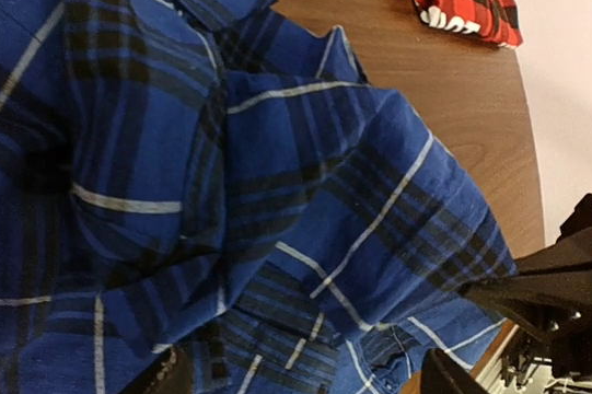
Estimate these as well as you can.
(1) Sideways distance, fingertips to the cloth near (184, 169)?
Solution: Left 43 mm.
(2) If I want the jaws centered on the cloth near (184, 169) vertically in the wrist view, how far up or down do I go?
Solution: Up 38 mm.
(3) Along the approach direction, how far must the gripper still advance to reach the cloth near (184, 169)?
Solution: 52 mm.
